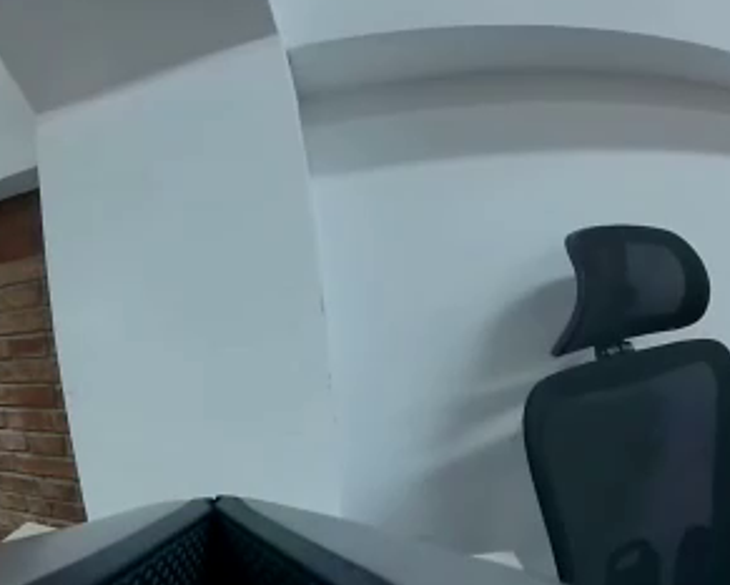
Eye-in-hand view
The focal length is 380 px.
Let me know whether pixel 8,33 is farther from the camera than 200 mm. Answer: Yes
What depth does the camera see pixel 347,41 at? Answer in a sentence. Answer: The camera is separated from pixel 347,41 by 501 mm.
How far away from the viewer does pixel 116,177 sit? Answer in a sentence. Answer: The depth of pixel 116,177 is 441 mm.
Is pixel 267,415 less than 240 mm out from the lens? Answer: No
So how far away from us is pixel 86,435 in this picture? Answer in a sentence. Answer: The z-distance from the camera to pixel 86,435 is 445 mm.
